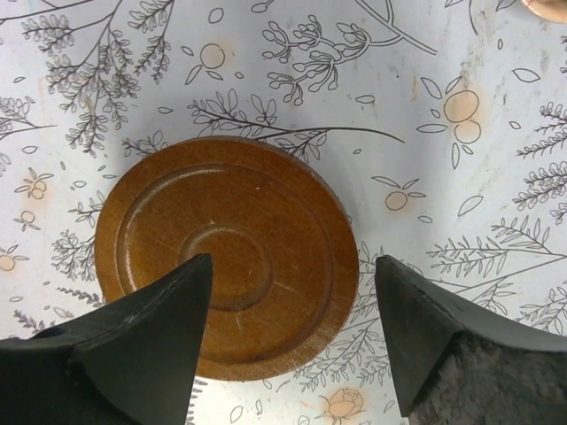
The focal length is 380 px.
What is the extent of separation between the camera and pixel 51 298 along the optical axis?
0.598ft

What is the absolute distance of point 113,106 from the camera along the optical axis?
15.1 centimetres

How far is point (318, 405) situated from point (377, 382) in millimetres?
32

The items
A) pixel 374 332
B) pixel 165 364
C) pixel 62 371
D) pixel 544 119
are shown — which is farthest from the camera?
pixel 374 332

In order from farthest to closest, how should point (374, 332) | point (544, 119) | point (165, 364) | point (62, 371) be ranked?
point (374, 332) > point (544, 119) > point (165, 364) > point (62, 371)

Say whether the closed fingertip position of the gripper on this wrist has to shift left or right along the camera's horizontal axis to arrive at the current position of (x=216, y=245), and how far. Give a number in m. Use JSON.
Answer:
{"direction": "left", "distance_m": 0.031}

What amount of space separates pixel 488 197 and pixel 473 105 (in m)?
0.037

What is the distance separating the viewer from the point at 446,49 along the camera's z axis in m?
0.132

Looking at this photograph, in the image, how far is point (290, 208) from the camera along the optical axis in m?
0.149

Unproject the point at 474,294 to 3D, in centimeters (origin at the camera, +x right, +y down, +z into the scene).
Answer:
(8.3, 3.6, 16.2)

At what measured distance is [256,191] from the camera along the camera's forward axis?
149 mm

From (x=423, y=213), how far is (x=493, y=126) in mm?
41

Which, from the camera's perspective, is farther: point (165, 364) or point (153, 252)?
point (153, 252)

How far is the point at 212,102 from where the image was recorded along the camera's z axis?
0.483ft

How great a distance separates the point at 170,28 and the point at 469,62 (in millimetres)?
108

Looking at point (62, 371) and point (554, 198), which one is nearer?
point (62, 371)

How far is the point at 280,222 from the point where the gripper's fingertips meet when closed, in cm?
1.7

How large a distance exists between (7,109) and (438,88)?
0.167 metres

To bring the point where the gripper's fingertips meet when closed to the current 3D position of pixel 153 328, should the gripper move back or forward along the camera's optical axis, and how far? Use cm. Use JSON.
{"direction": "back", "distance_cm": 5.8}

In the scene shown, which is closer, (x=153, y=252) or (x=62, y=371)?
(x=62, y=371)

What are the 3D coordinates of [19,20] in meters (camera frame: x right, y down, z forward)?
(-0.098, -0.071, 0.145)

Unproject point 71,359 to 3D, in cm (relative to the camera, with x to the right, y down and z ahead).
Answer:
(-3.2, 2.2, 5.8)

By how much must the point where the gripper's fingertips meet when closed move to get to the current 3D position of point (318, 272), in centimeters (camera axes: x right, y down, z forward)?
(1.0, 0.4, 0.6)

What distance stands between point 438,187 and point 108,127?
13.3cm

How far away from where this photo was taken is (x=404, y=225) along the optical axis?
0.510 feet

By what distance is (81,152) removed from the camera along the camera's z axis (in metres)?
0.158

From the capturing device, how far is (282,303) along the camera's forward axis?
162 millimetres
